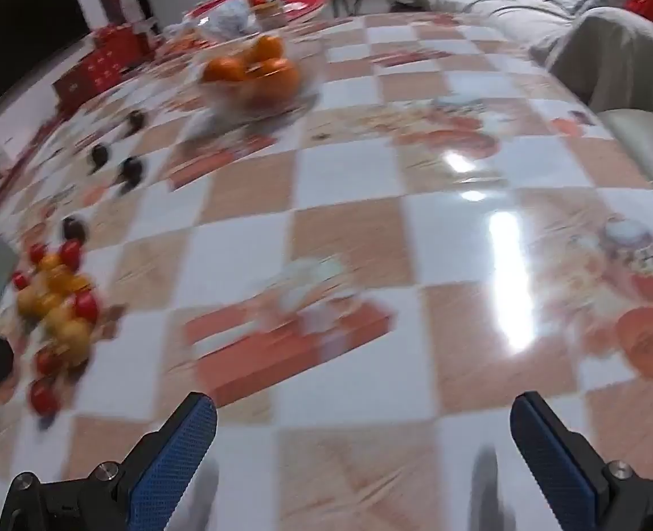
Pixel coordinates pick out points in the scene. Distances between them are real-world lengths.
1. how far between the spot at (341, 510) and the spot at (265, 323)
Answer in a sentence.
My estimate is 3.6 in.
2. Out of the spot at (252, 104) and the spot at (348, 382), which one is the farther away? Answer in a sentence.
My answer is the spot at (252, 104).
3. Looking from the camera, how much further away is the spot at (439, 326) than the spot at (341, 510)? Tell me briefly.
Looks like 1.5 in.
4. Give me the range from the camera to the spot at (296, 193). Answer in a sentence.
It's about 8.5 in away.
